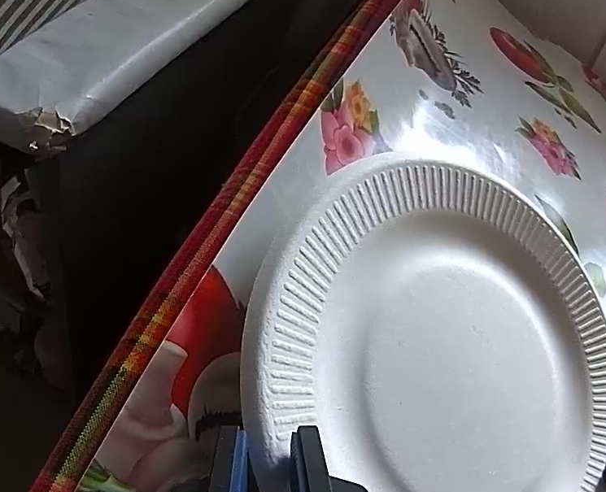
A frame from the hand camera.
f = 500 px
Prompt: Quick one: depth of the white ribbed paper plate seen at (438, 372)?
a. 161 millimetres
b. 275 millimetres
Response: a

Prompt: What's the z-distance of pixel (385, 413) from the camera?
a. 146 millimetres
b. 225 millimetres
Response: a

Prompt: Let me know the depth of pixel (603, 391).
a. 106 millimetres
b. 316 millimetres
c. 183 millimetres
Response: c

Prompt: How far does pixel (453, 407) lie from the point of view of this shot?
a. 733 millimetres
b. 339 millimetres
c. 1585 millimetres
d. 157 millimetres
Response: d

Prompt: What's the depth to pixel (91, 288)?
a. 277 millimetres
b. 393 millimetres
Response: b

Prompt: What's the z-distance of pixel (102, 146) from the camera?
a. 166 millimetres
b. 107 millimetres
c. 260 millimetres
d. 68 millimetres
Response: c

